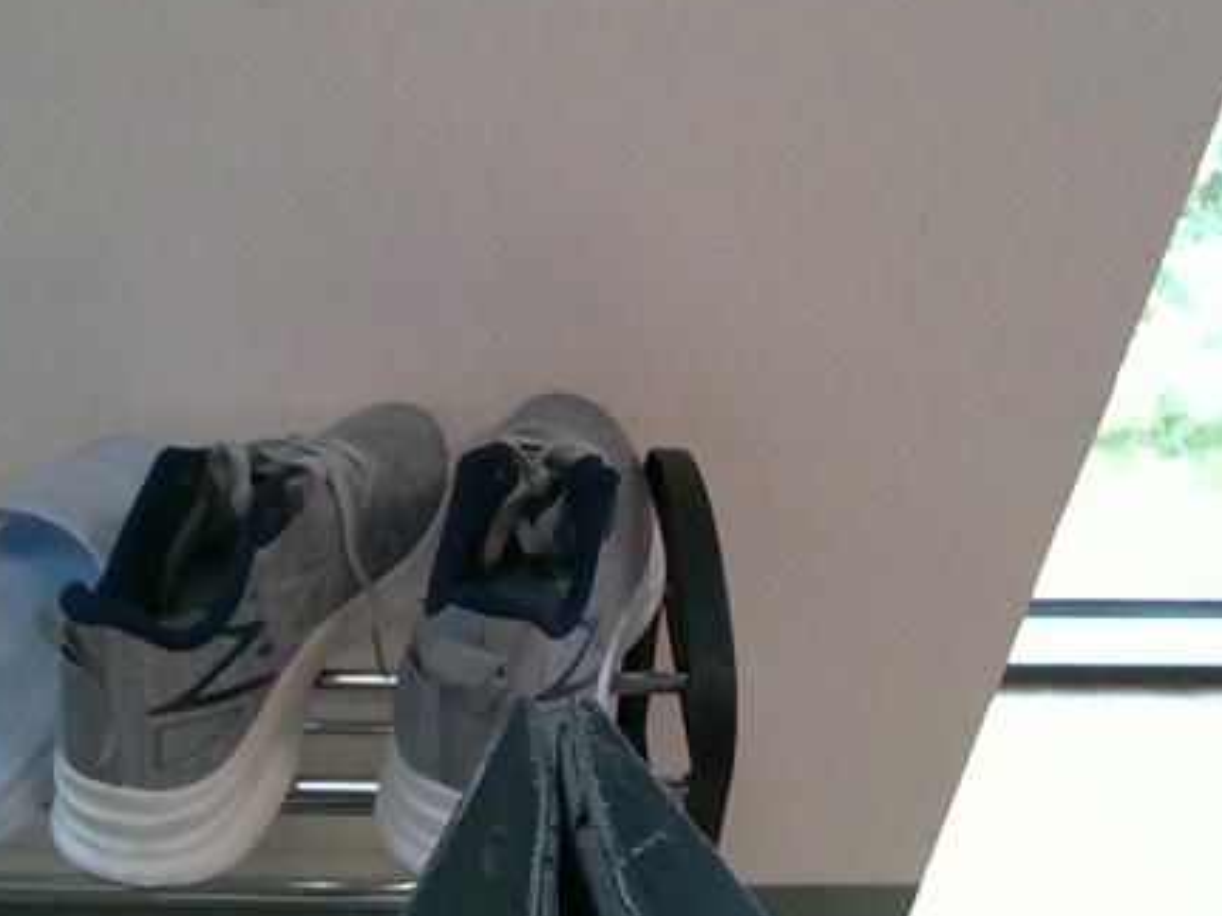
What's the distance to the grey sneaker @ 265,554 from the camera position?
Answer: Measured from the camera, the grey sneaker @ 265,554 is 41.1 cm away.
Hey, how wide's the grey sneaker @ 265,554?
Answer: The grey sneaker @ 265,554 is approximately 9.3 cm in width.
